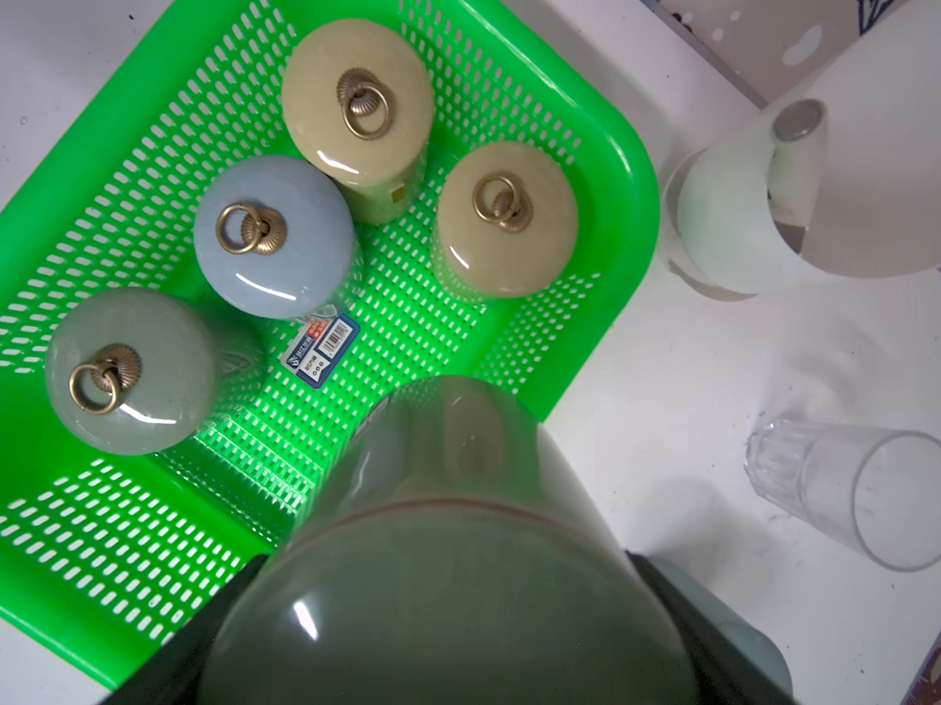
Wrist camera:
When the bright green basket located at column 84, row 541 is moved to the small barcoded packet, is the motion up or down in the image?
up
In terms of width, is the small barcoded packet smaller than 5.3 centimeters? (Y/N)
Y
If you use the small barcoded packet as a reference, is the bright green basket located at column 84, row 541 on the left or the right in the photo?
left
